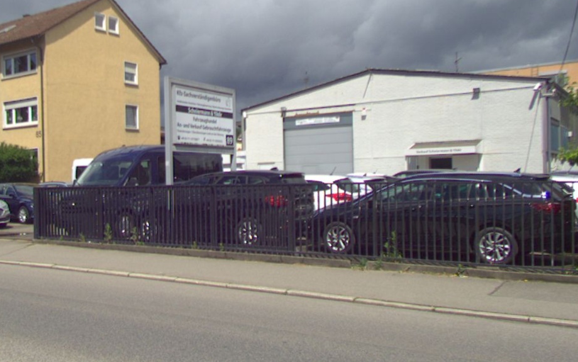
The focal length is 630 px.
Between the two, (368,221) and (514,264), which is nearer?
(514,264)

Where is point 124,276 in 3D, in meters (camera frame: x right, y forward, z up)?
(-2.81, 10.44, -1.58)

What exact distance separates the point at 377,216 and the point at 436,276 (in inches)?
53.7

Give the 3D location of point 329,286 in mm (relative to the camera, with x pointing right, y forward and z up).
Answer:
(540, 9376, -1476)

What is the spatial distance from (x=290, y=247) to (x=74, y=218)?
5.79m

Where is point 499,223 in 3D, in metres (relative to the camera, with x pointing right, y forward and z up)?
(3.05, 10.15, -0.61)

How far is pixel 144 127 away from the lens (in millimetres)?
38816

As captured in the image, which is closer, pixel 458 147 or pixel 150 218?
pixel 150 218

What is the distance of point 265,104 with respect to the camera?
35.5 meters

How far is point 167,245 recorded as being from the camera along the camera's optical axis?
12.7 metres

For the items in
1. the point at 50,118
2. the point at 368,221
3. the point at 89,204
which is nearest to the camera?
the point at 368,221

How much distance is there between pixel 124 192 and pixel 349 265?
5.29m

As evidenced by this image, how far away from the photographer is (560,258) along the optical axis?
37.6ft

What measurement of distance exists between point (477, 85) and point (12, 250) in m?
23.0

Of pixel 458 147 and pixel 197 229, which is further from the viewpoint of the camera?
pixel 458 147

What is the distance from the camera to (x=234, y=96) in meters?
15.9

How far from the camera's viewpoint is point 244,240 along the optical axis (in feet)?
43.3

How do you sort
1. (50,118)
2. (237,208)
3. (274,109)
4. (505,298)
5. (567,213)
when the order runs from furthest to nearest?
(274,109) → (50,118) → (237,208) → (567,213) → (505,298)

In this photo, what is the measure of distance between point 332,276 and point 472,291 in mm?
2075

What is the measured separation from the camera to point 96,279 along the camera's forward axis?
10.1 metres

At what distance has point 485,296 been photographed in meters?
8.64

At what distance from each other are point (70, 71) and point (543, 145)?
76.5 ft

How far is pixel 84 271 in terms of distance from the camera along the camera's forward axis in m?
10.9
